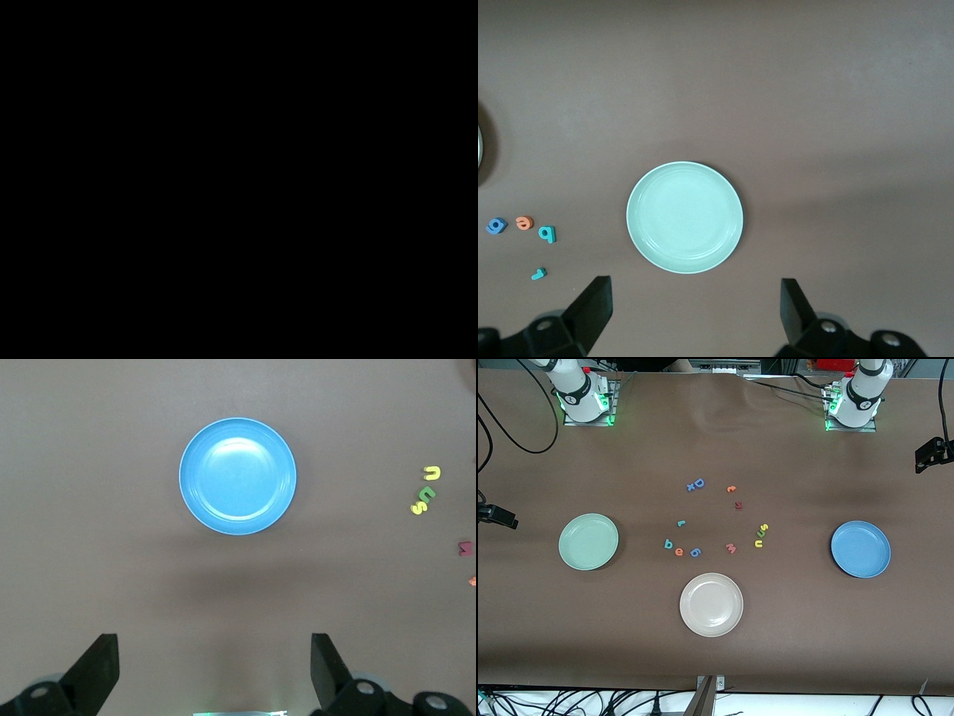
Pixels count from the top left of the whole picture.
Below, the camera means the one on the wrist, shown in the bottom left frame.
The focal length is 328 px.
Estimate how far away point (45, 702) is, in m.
0.10
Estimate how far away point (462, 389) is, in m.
0.54
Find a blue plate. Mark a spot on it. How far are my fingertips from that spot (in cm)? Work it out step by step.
Where the fingertips would meet: pixel (216, 640), depth ≈ 16.4 cm
Blue plate: pixel (237, 475), depth ≈ 56.9 cm
Ahead = object depth - fingertip depth = 56.9 - 16.4 = 40.5 cm
Right of the fingertips ≈ 1.2 cm
Down from the fingertips ≈ -13.4 cm
Total distance = √(ahead² + right² + down²) = √(40.5² + 1.2² + (-13.4)²) = 42.7 cm
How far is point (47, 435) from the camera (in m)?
0.57
